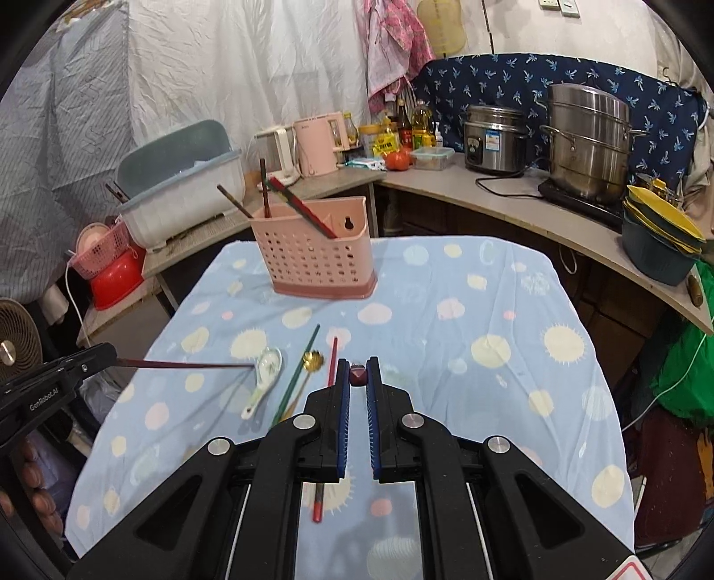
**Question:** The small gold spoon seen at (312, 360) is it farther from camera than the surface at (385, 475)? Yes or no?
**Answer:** yes

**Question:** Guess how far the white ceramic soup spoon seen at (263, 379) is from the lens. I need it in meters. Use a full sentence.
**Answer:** The distance between the lens and the white ceramic soup spoon seen at (263, 379) is 0.332 meters.

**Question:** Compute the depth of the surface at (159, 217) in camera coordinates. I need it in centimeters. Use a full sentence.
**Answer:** In this image, the depth of the surface at (159, 217) is roughly 59.8 centimeters.

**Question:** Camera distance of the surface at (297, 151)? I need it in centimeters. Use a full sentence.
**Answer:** The surface at (297, 151) has a depth from the camera of 89.3 centimeters.

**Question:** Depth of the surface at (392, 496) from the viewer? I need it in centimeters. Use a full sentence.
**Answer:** The depth of the surface at (392, 496) is 20.7 centimeters.

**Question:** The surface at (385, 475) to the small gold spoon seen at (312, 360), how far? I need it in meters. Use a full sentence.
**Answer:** Measured in 3D, the distance from the surface at (385, 475) to the small gold spoon seen at (312, 360) is 0.287 meters.

